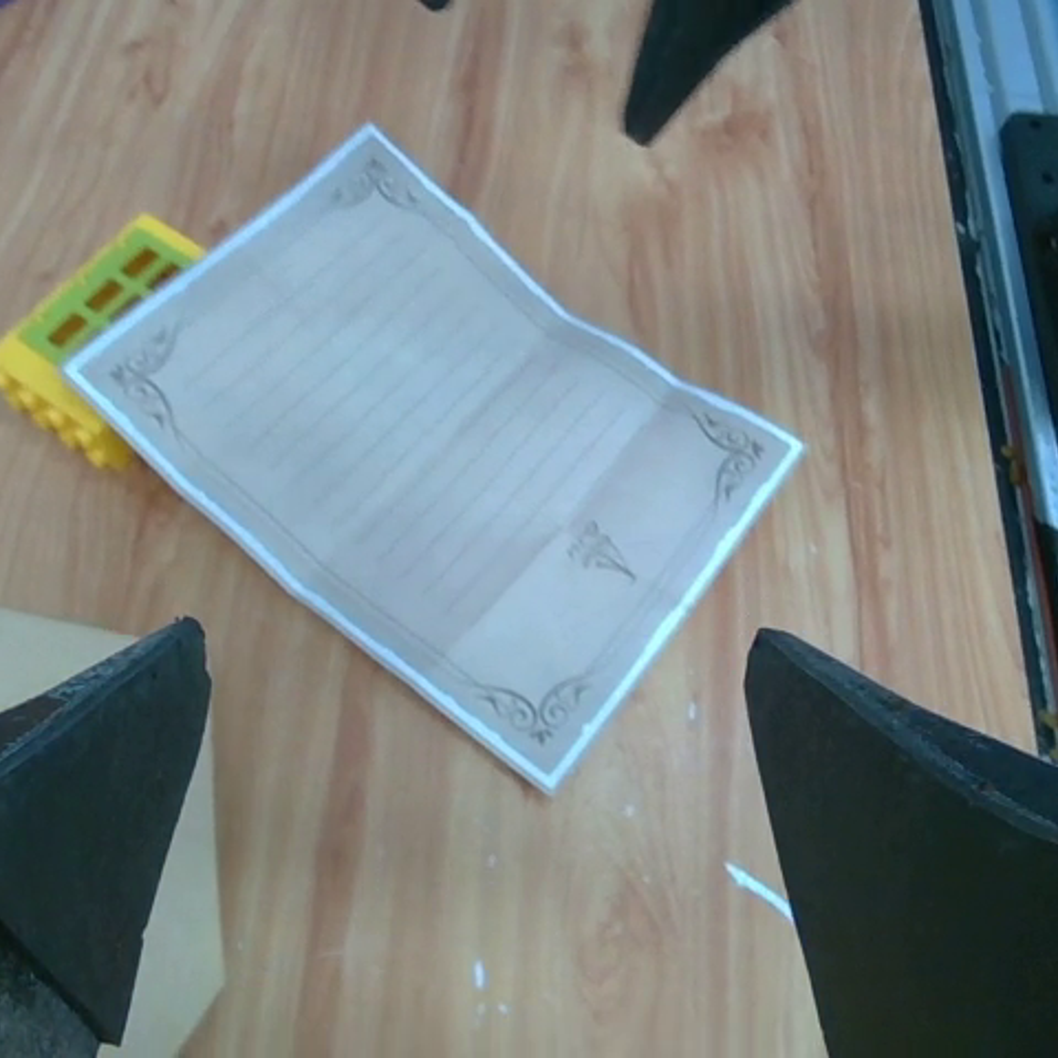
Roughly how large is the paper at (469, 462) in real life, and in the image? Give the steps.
Physical size ≈ 25.1 cm
Opposite edges: (203, 259), (678, 622)
Size in pixels = sqrt((678 - 203)^2 + (622 - 259)^2) = 598 px
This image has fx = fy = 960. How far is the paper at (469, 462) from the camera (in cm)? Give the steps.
Depth = focal length * physical size / size in pixels = 960 * 25.1 / 598 = 40.3 cm
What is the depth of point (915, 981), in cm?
9.2
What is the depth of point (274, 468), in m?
0.40
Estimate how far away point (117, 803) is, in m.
0.11
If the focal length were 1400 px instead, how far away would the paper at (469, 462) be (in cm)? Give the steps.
Depth = focal length * physical size / size in pixels = 1400 * 25.1 / 598 = 58.8 cm
